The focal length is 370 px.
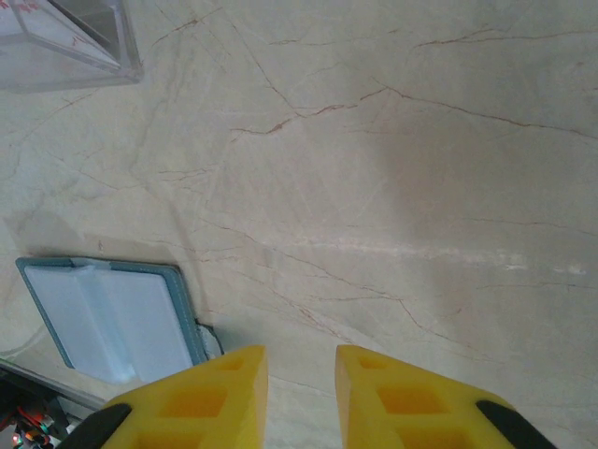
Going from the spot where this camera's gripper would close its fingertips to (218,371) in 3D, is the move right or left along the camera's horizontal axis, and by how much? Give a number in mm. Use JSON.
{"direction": "left", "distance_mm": 17}

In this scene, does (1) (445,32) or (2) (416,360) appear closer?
(1) (445,32)

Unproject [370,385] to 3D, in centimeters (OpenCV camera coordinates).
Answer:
(1.4, 3.0, 6.8)

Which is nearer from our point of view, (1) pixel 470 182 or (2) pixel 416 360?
(1) pixel 470 182

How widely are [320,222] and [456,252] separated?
5.6cm

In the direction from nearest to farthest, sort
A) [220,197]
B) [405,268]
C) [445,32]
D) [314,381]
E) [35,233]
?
[445,32], [405,268], [220,197], [314,381], [35,233]

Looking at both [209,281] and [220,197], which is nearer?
[220,197]

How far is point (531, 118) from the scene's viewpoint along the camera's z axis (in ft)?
0.369

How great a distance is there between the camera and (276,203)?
166 mm

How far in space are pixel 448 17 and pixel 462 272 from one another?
89mm

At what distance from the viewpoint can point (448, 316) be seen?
0.152 m

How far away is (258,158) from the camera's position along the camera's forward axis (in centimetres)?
16.1

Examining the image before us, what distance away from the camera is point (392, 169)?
0.137 meters

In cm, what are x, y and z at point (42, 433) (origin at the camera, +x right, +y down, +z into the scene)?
(-28.9, 23.8, 41.7)

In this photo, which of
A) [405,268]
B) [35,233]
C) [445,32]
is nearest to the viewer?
[445,32]

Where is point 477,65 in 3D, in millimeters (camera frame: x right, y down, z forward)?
(57, -50, 113)

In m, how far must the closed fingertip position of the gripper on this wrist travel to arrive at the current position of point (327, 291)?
0.082

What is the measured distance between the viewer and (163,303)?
0.223m

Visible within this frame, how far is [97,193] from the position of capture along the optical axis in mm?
218

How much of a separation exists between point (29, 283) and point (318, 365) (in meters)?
0.227

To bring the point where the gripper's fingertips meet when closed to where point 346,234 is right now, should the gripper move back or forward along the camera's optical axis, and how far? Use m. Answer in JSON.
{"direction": "forward", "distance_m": 0.064}

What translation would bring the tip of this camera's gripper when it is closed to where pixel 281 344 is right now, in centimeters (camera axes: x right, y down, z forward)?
(-0.9, 3.0, 10.9)

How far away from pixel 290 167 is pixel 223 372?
0.323ft

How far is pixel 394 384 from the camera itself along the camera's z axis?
69 mm

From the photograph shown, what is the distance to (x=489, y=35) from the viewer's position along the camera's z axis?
109 millimetres

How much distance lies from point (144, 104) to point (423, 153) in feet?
0.430

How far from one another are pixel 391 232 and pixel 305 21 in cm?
8.5
